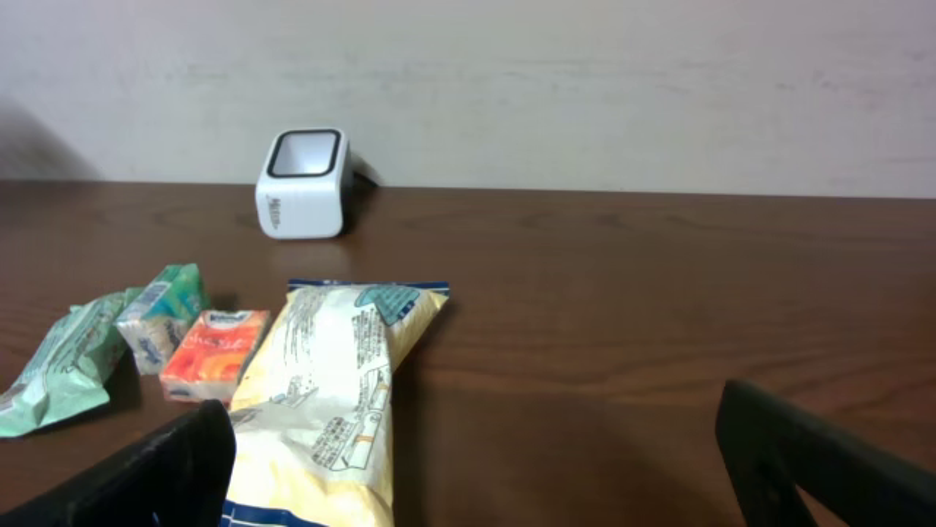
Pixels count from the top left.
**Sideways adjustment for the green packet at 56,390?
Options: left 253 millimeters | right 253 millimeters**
left 253 millimeters

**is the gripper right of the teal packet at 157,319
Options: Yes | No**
Yes

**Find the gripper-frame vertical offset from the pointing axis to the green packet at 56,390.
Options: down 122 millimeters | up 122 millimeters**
down 122 millimeters

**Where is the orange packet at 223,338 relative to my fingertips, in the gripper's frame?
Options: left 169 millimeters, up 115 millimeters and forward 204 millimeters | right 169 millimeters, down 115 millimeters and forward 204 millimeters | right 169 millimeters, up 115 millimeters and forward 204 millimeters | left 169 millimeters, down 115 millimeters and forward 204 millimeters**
left 169 millimeters, down 115 millimeters and forward 204 millimeters

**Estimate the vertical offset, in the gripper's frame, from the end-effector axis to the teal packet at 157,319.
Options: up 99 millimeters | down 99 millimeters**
down 99 millimeters

